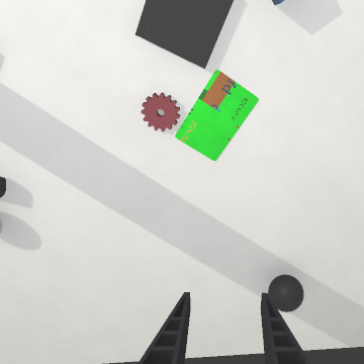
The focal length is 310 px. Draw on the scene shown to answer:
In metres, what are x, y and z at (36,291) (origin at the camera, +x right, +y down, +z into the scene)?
(-0.197, 0.154, 0.480)

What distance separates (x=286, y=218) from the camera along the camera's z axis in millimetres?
383

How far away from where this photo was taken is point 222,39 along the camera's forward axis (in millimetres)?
303

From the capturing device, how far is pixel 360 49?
11.32 inches

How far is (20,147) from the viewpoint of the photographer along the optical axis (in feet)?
1.248

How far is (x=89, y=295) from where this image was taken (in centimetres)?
47.5

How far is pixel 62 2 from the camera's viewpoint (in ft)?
1.011

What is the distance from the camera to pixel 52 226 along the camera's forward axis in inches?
16.75

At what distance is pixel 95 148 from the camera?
370 millimetres

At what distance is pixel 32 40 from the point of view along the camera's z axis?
0.327 meters

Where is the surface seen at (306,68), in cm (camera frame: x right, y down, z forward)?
(12.7, -11.5, 30.3)

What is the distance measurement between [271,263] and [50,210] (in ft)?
0.952

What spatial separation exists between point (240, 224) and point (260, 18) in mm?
234

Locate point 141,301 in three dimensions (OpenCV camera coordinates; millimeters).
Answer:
(-55, 172, 470)
